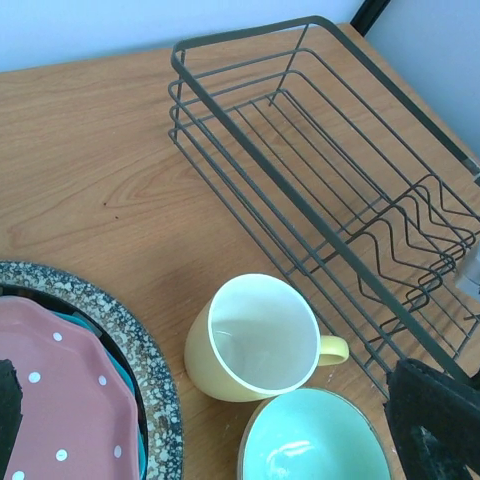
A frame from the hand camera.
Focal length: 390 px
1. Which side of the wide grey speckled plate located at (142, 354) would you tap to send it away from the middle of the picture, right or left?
Right
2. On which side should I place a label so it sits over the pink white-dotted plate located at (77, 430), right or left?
Left
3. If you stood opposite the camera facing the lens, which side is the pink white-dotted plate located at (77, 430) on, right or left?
Right
